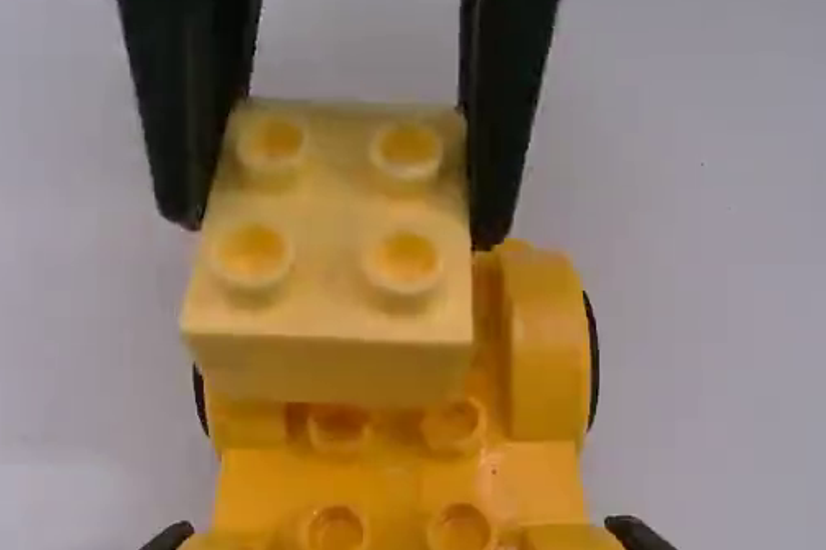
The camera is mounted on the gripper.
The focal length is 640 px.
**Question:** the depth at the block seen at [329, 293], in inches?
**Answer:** 2.9

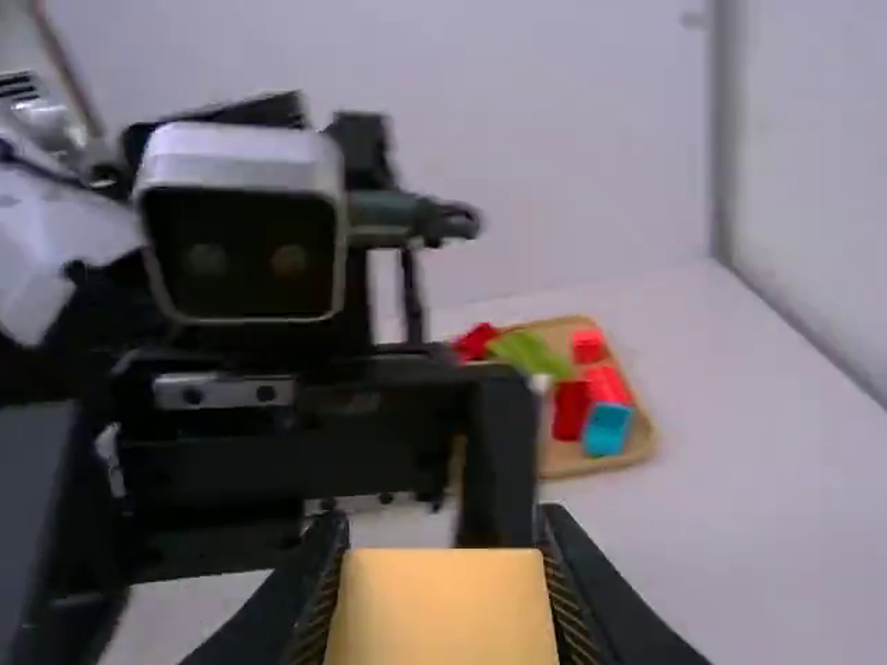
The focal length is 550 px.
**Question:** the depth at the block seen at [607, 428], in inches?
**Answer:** 18.6

